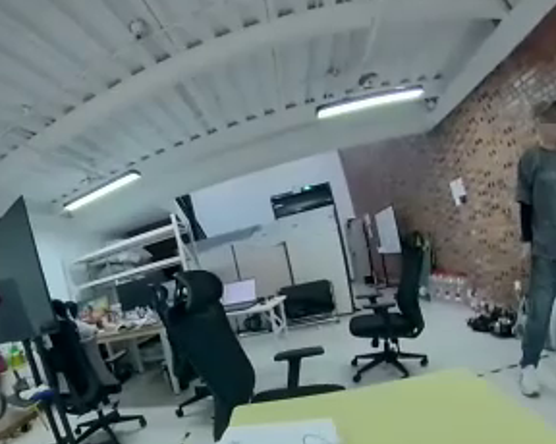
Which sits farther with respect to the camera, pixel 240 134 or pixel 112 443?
pixel 240 134

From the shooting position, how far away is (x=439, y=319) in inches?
137.72

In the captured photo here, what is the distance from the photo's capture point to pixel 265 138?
4.157 metres

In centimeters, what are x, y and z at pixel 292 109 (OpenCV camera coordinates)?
(21.9, -141.4, 386.8)

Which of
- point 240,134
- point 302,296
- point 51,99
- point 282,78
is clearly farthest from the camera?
point 302,296

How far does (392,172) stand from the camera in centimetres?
588.2

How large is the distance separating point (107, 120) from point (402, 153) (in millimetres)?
4631

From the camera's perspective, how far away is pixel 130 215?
13.987 ft

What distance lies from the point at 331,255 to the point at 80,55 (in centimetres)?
426.0

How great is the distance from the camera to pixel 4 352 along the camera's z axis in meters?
1.712

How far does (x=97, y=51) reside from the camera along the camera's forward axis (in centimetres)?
185.9

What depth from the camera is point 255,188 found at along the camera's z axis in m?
6.761

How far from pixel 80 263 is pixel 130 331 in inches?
78.87

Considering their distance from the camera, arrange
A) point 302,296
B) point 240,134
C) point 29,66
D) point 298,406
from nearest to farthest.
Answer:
point 298,406 < point 29,66 < point 240,134 < point 302,296

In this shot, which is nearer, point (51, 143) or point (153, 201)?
point (51, 143)

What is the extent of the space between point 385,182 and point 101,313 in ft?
18.824

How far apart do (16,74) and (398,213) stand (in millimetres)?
6002

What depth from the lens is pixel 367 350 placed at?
2.926 metres

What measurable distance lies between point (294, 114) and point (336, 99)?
1.974ft

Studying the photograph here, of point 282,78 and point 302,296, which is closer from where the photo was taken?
point 282,78

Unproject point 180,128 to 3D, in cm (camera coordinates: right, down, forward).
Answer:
(-109.3, -116.3, 344.6)

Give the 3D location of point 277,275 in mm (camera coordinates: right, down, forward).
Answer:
(3, 885, 5033)

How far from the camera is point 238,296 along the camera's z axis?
270.3 centimetres
